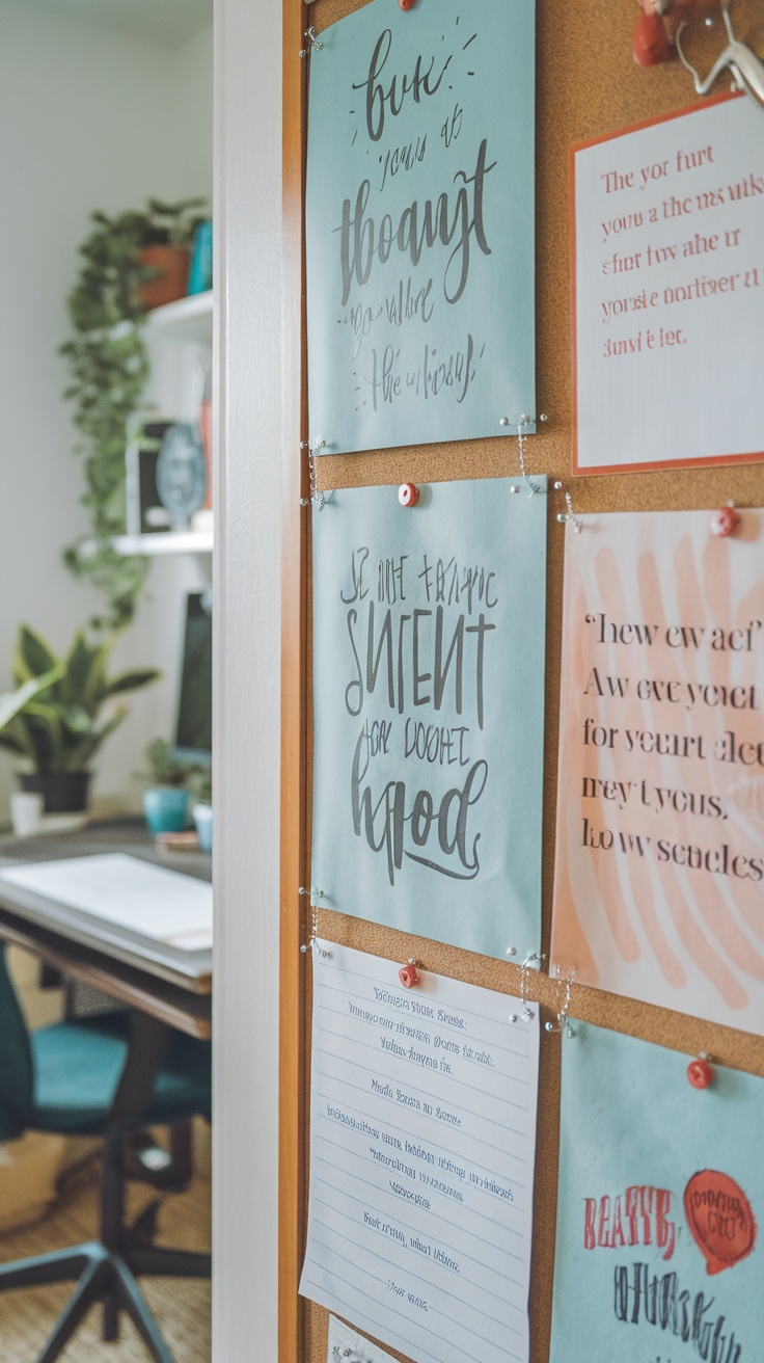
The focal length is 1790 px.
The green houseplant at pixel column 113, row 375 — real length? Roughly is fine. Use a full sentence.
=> A ruler laid along the green houseplant at pixel column 113, row 375 would read about 1.0 m.
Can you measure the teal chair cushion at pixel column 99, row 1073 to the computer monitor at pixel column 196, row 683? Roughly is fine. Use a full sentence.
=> The vector from the teal chair cushion at pixel column 99, row 1073 to the computer monitor at pixel column 196, row 683 has a length of 0.9 m.
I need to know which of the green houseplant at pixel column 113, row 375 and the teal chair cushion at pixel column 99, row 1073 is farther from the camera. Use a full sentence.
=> Between the green houseplant at pixel column 113, row 375 and the teal chair cushion at pixel column 99, row 1073, the greater distance from the camera belongs to the green houseplant.
